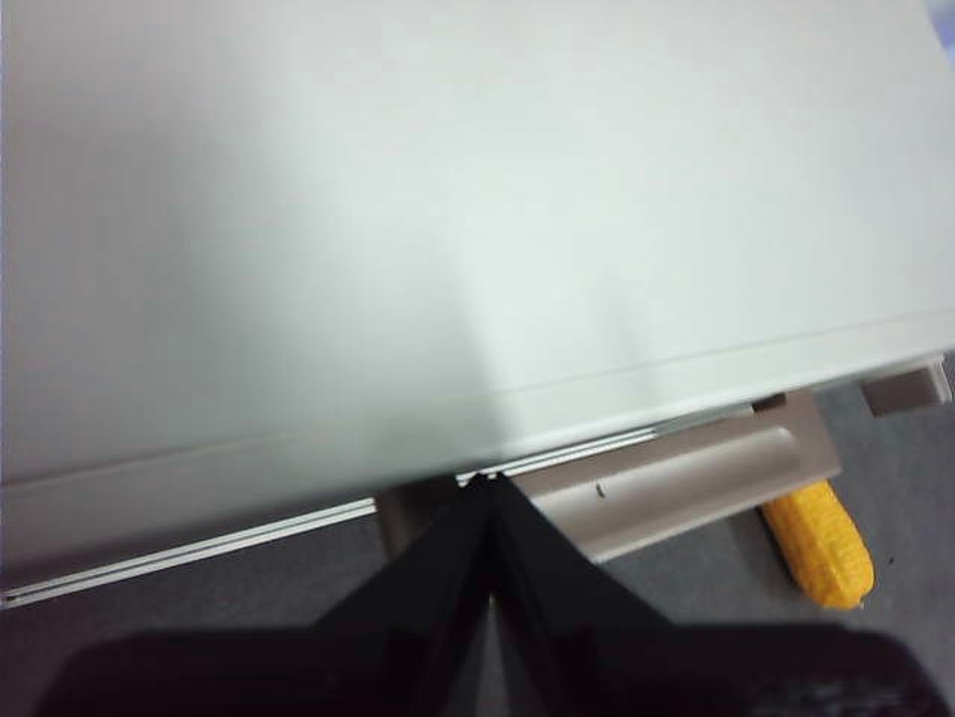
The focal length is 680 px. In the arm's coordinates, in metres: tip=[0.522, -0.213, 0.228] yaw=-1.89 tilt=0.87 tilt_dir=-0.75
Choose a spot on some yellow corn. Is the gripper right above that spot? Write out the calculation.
Yellow corn: pixel (821, 541)
Where the gripper would land: (275, 602)
Gap right in the picture ≈ 0.306 m
Gap up in the picture ≈ 0.041 m
Picture right, in the arm's axes = (cos(yaw), sin(yaw)) = (cos(-1.89), sin(-1.89)) = (-0.314, -0.949)
Picture up, in the arm's axes = (-sin(yaw), cos(yaw)) = (0.949, -0.314)
Move = gap right × picture right + gap up × picture up = 0.306 × (-0.314, -0.949) + 0.041 × (0.949, -0.314) = (-0.057, -0.303) m
Target = tip + move = (0.522, -0.213) + (-0.057, -0.303) = (0.465, -0.516) m
Distance to move = √((-0.057)² + (-0.303)²) = 0.308 m
Lined up (within 0.02 m)? 0.308 ≥ 0.02, so no
